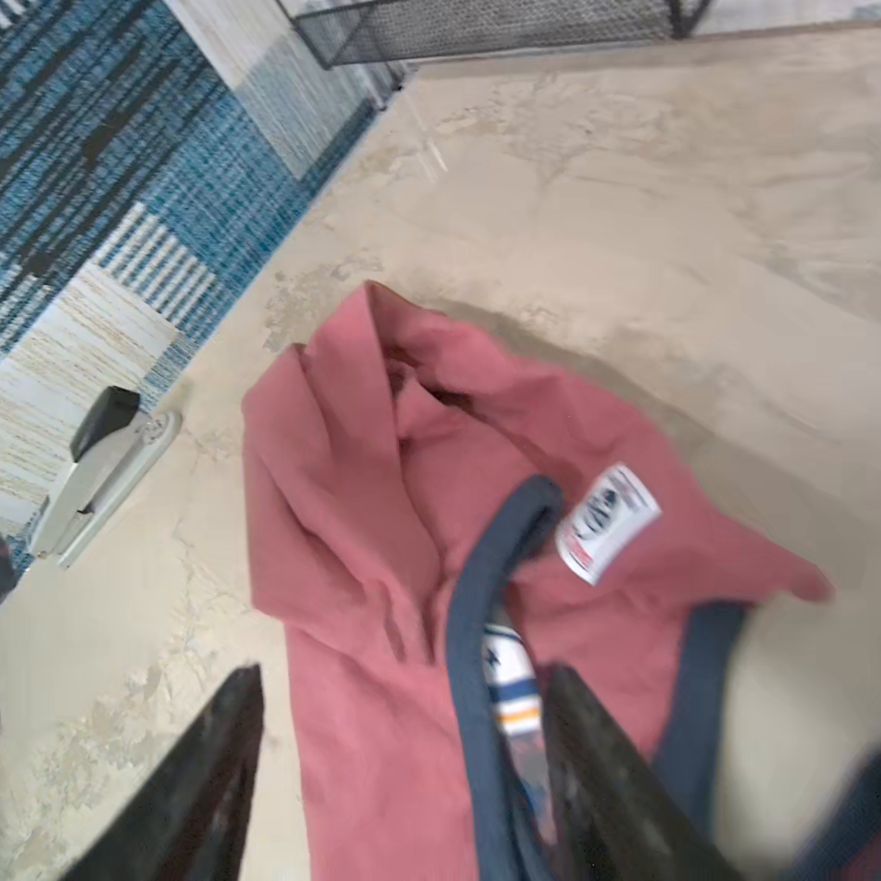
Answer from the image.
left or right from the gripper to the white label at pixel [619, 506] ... right
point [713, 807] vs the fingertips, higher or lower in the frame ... lower
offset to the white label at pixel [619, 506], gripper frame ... right by 8.8 cm, down by 4.3 cm, forward by 10.9 cm
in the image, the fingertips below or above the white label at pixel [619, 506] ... below
